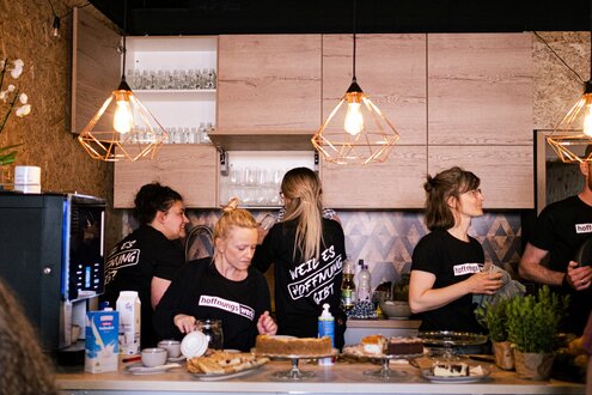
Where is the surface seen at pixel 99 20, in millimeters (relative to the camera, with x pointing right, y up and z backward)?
(-1260, 1133, -4923)

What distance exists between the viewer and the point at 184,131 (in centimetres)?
518

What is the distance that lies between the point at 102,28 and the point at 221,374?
2914 mm

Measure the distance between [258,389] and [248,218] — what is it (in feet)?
2.90

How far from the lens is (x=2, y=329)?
59.5 inches

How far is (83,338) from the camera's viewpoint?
10.3ft

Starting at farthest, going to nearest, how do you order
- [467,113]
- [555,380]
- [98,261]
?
[467,113], [98,261], [555,380]

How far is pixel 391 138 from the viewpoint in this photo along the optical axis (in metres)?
4.97

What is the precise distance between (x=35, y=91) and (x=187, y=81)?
4.33 ft

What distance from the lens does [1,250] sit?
2.76 meters

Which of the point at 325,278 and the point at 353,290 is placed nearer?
the point at 325,278

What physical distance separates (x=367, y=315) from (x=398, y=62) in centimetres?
165

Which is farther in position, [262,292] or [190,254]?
[190,254]

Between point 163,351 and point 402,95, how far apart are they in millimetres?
2782

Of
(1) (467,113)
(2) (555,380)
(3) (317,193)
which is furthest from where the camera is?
(1) (467,113)

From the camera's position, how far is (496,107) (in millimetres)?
4969

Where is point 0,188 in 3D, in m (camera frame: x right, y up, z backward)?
(-1.15, 0.03, -2.98)

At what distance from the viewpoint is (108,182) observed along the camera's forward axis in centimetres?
531

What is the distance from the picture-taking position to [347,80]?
197 inches

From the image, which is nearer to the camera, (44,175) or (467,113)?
(44,175)

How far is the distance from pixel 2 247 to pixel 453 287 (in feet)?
5.87

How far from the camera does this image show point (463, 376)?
2.57 metres

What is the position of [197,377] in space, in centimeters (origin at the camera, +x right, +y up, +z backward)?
(-34, -62, -264)
